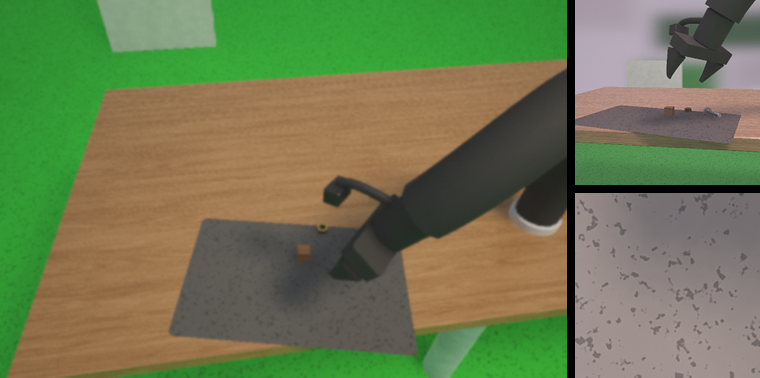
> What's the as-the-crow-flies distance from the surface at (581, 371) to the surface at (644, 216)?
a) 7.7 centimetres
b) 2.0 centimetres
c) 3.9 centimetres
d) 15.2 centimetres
a
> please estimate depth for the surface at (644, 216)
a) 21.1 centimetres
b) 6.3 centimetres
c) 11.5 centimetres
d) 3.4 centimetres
a
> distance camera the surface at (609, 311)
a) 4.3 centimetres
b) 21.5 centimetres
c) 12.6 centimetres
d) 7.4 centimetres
b
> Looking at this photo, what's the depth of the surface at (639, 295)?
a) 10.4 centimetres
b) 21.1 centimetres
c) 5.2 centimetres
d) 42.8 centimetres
b
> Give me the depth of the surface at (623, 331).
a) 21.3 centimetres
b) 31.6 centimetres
a
